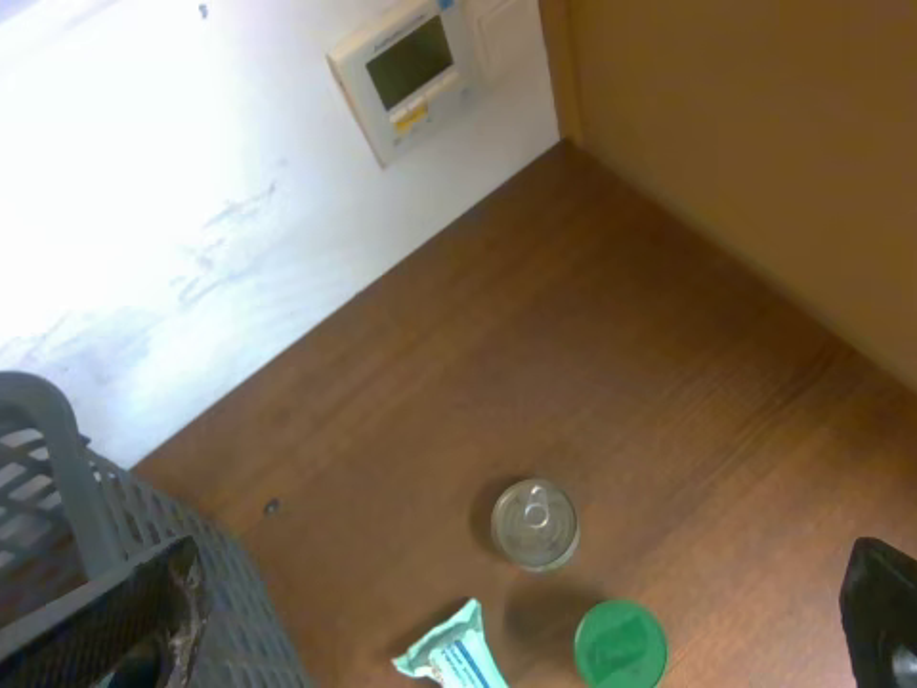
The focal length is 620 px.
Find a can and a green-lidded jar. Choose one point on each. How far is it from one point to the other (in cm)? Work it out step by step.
Can: at (537, 534), depth ≈ 52.9 cm
Green-lidded jar: at (621, 650), depth ≈ 43.2 cm
Offset in the image plane ≈ 7.8 cm
Depth offset = 52.9 − 43.2 = 9.7 cm
Distance = √(offset in the image plane² + depth offset²) = √(7.8² + 9.7²) = 12.4 cm
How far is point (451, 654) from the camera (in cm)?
48.1
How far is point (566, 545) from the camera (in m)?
0.522
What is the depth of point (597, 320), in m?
0.652
